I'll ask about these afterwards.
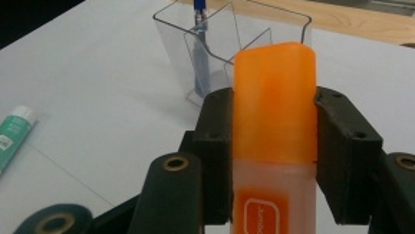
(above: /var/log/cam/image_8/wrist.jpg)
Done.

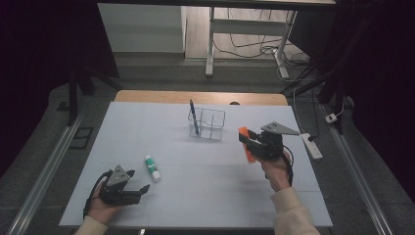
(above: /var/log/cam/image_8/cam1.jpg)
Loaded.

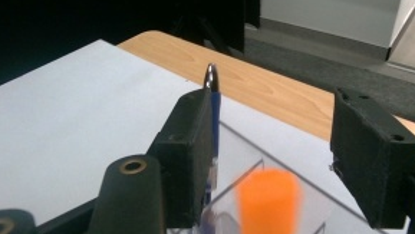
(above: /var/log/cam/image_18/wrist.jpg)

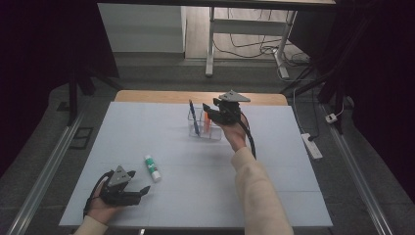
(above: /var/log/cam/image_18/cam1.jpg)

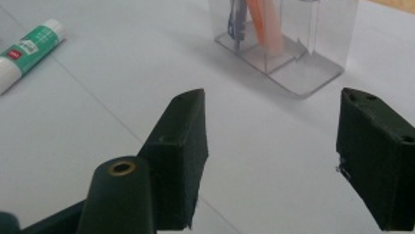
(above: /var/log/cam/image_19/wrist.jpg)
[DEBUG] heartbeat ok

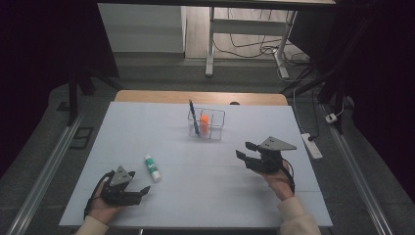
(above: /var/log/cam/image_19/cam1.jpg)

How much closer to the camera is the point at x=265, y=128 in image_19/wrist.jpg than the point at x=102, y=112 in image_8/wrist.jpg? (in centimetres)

12.8

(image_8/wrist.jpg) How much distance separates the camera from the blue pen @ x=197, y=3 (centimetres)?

28.8

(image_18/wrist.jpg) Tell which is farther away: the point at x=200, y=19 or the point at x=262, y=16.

point at x=262, y=16

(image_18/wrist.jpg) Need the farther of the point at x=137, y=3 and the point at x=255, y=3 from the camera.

point at x=255, y=3

